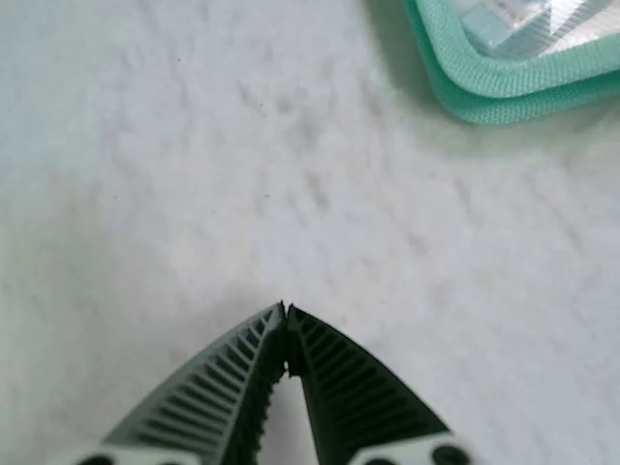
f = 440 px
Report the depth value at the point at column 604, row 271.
143 millimetres
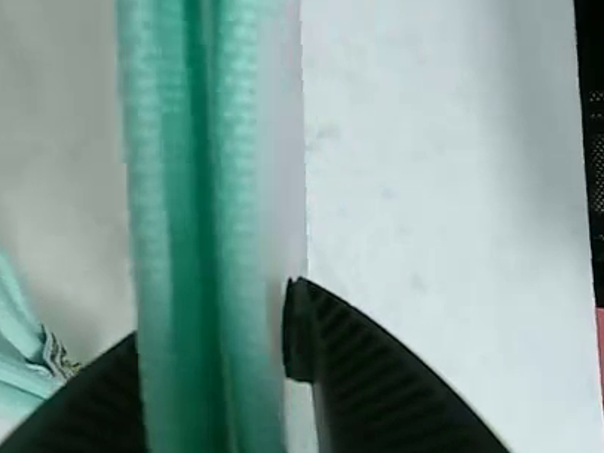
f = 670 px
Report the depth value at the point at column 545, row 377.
479 millimetres
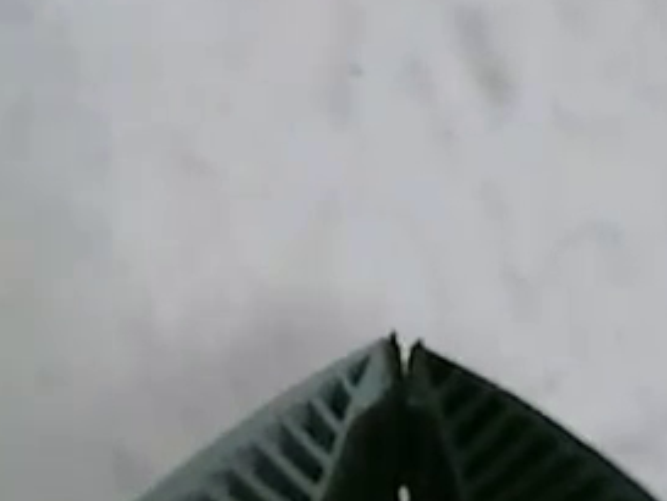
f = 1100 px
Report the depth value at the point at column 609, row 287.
158 millimetres
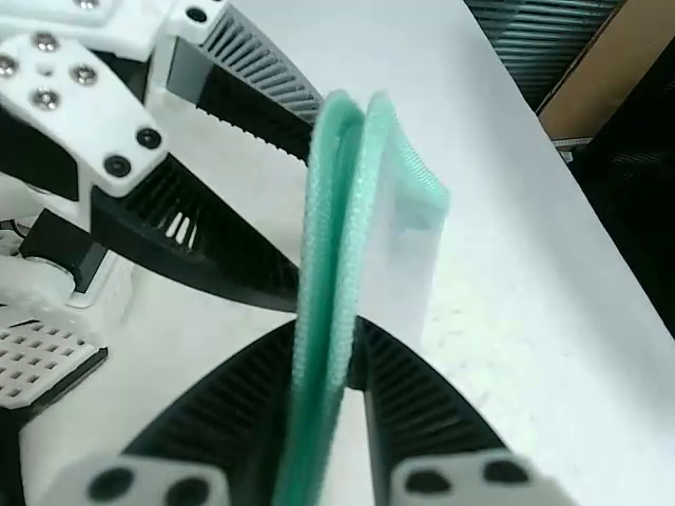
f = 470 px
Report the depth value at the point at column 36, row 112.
101 millimetres
